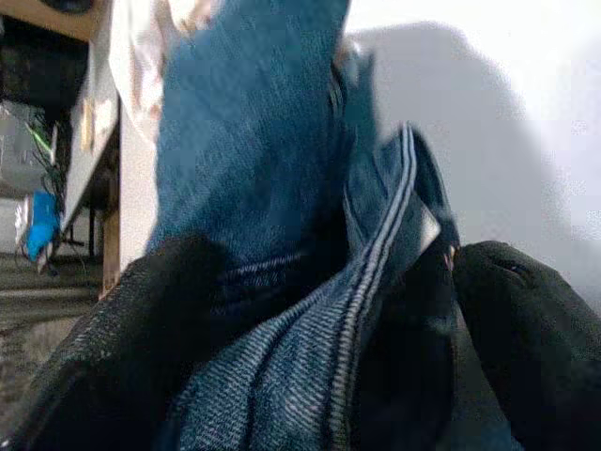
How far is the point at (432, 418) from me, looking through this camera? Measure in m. 0.104 metres, roughly.
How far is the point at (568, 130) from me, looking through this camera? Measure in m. 0.106 metres, roughly.
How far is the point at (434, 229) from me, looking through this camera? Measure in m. 0.103 metres, roughly.
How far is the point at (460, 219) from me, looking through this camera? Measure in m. 0.128 metres, roughly.
